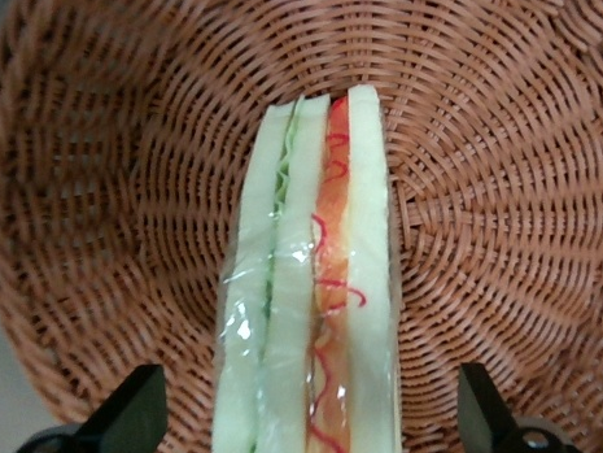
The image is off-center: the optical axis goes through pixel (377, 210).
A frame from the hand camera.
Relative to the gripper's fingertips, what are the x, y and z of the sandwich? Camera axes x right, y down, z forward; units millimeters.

(-7, -27, -13)

